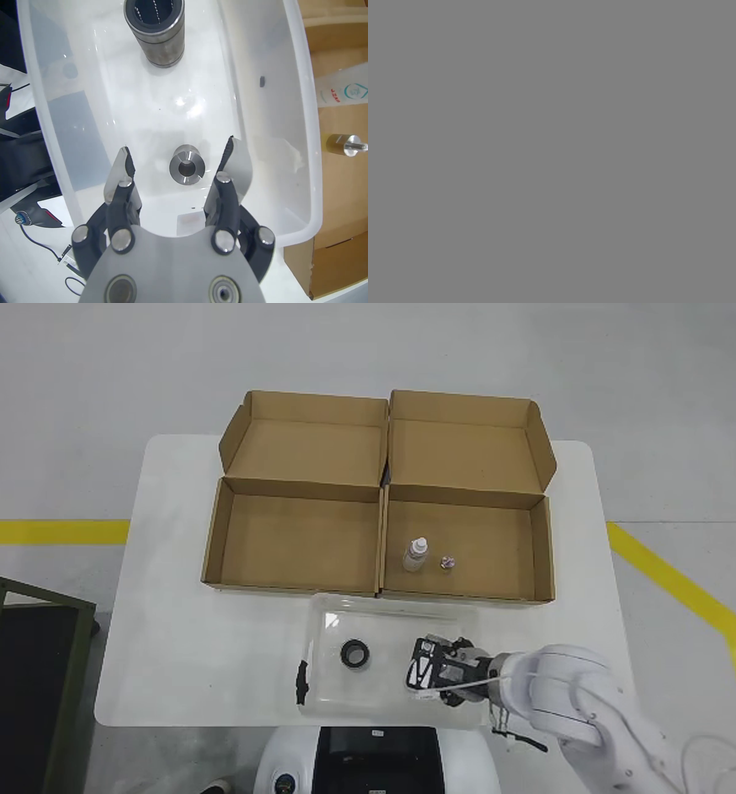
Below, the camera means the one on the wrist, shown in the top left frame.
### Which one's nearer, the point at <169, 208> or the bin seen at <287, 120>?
the bin seen at <287, 120>

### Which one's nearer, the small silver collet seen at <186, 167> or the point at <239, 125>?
the small silver collet seen at <186, 167>

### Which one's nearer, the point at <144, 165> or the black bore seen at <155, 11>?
the black bore seen at <155, 11>

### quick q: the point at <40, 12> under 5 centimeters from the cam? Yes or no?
no

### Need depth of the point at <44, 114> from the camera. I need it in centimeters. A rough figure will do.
approximately 10 centimeters

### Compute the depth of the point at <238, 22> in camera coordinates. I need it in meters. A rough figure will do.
approximately 0.14 meters

